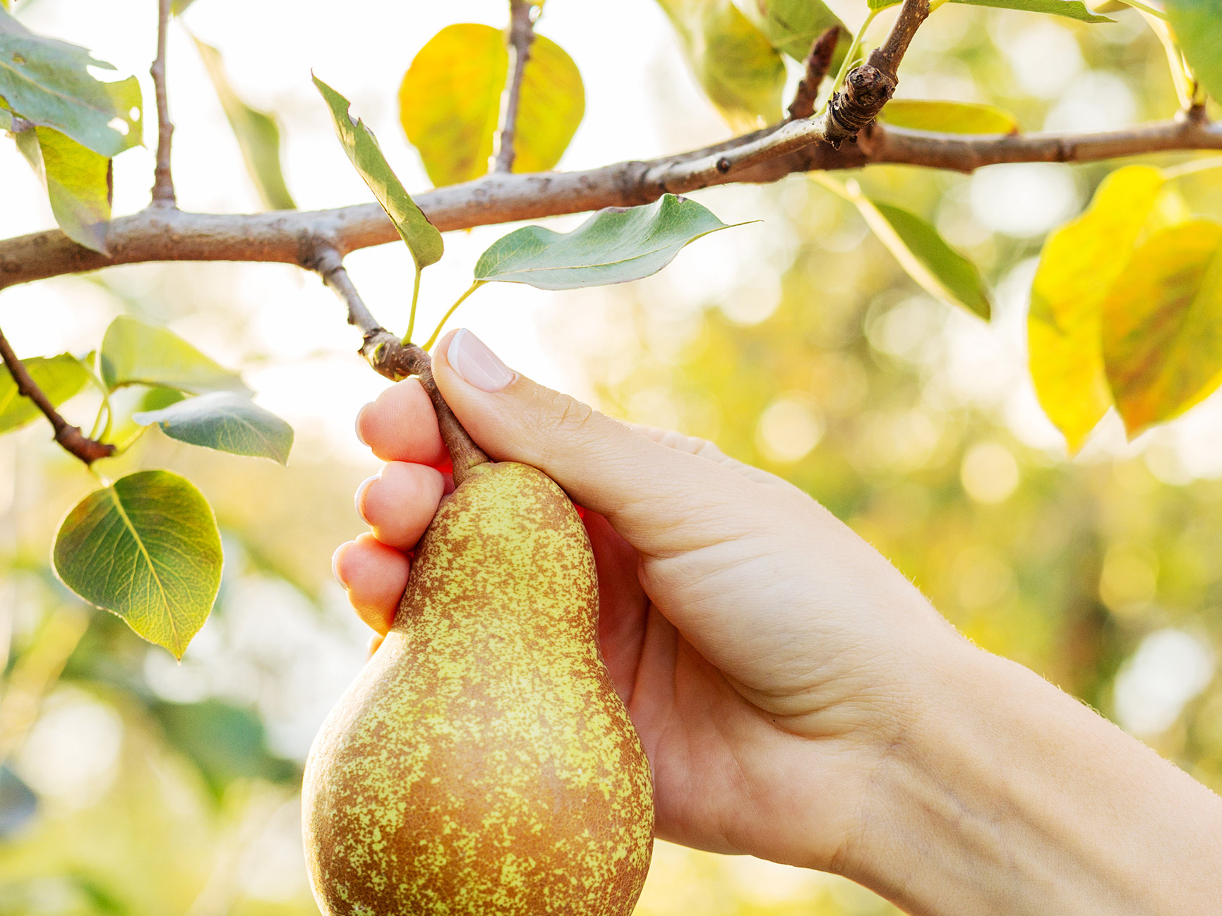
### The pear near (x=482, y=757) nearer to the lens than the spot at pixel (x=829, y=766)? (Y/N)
Y.

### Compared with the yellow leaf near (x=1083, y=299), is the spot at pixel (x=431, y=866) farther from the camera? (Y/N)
N.

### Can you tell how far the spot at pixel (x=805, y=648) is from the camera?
45.1 cm.

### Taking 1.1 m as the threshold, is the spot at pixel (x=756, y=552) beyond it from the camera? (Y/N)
N.

